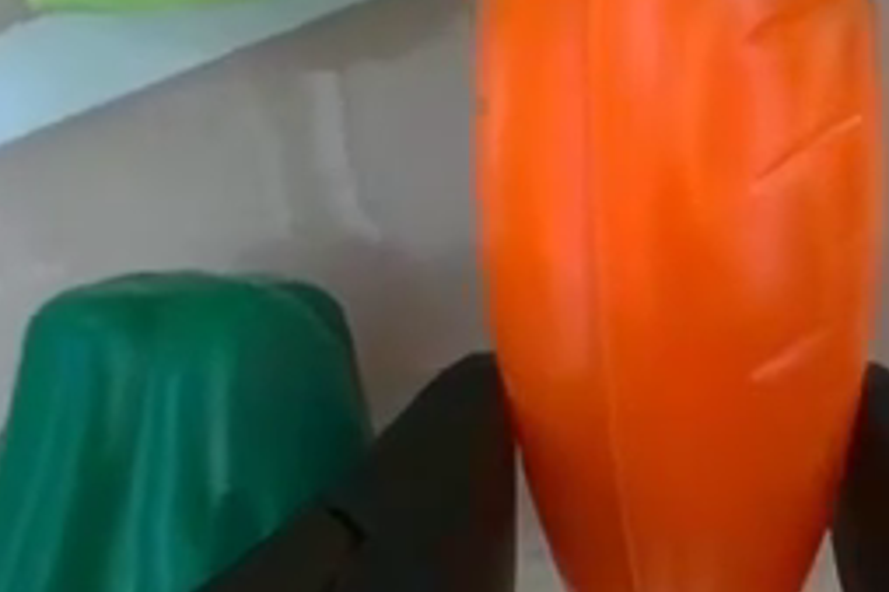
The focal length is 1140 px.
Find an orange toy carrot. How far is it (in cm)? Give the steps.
Location: (677, 15)
Endpoints: (481, 168), (880, 168)
Span in the image = 880 - 481 = 399 px
True span ≈ 3.4 cm
Depth = focal length · true span / span in the image = 1140 · 3.4 / 399 = 9.7 cm
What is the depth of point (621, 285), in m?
0.09
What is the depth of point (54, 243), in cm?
13.7
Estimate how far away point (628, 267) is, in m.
0.09
